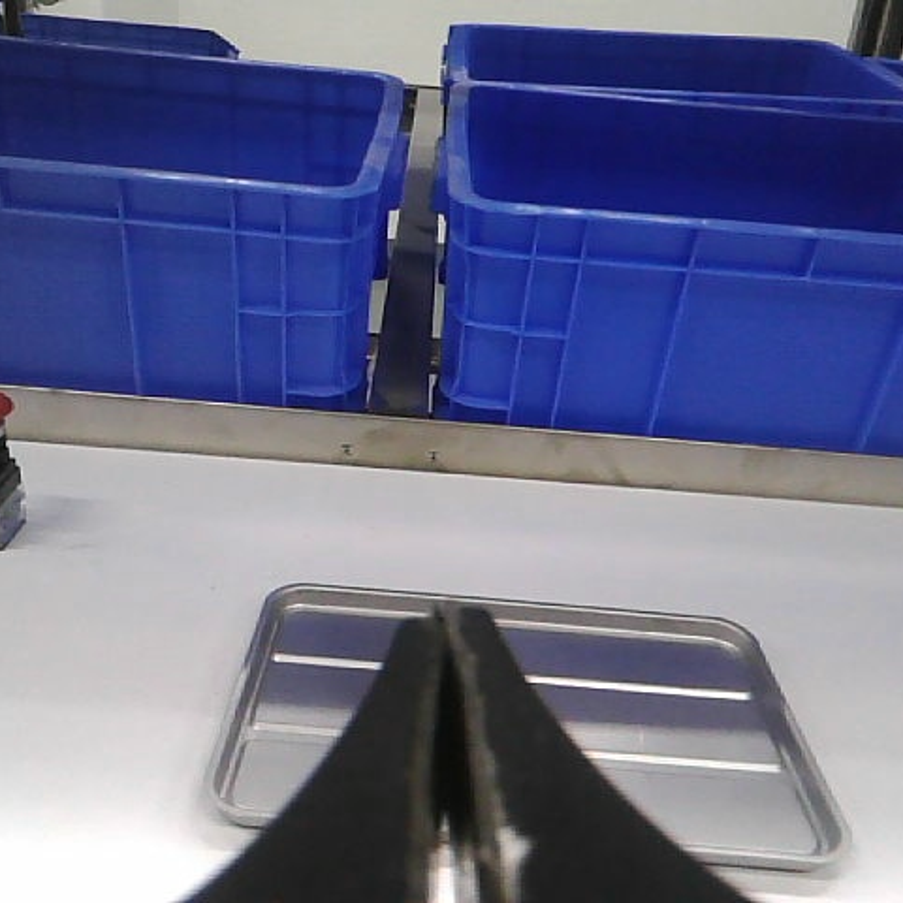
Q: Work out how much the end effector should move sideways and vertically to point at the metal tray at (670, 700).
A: Right 10.2 cm, down 18.6 cm.
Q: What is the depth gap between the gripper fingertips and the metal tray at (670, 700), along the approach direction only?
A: 24.7 cm.
